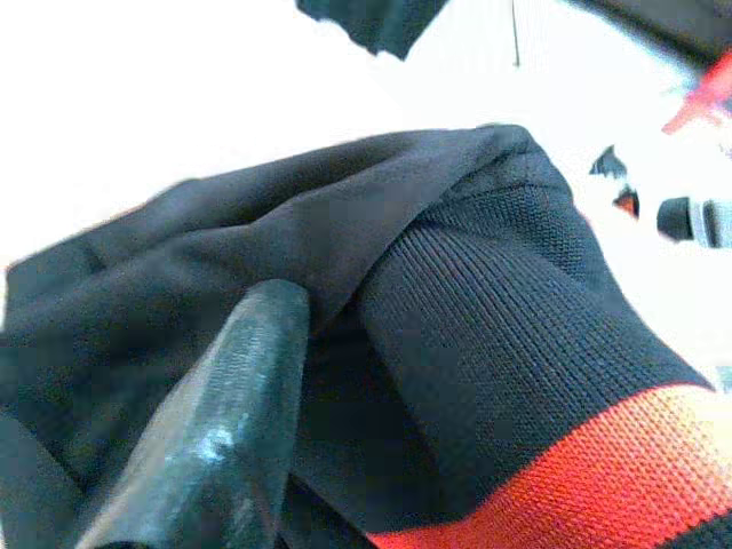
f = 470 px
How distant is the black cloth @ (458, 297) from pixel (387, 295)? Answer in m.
~0.015 m
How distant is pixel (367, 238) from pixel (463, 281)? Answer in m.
~0.020 m
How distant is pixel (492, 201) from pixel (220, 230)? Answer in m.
~0.059 m
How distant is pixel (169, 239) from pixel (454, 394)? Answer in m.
~0.077 m
